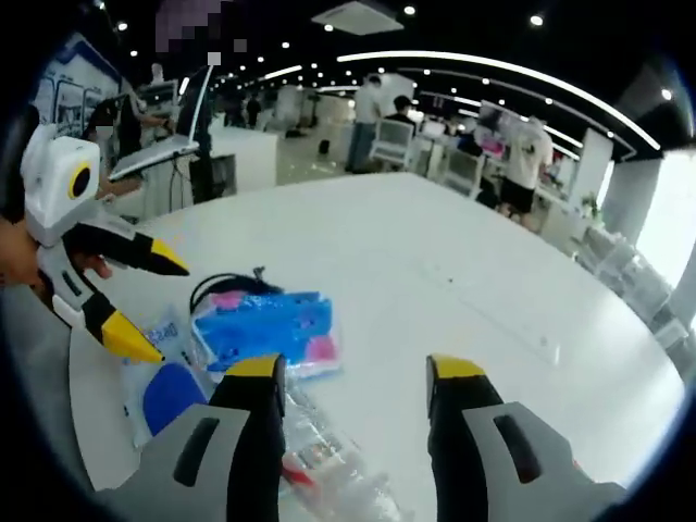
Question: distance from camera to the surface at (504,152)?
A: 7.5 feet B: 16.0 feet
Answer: A

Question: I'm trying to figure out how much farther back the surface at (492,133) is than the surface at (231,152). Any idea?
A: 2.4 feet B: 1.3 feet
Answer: A

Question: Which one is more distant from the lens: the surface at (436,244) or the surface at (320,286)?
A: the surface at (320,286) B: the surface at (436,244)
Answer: B

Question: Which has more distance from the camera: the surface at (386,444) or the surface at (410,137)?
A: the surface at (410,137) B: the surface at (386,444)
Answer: A

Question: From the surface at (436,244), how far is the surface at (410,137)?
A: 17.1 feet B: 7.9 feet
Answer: B

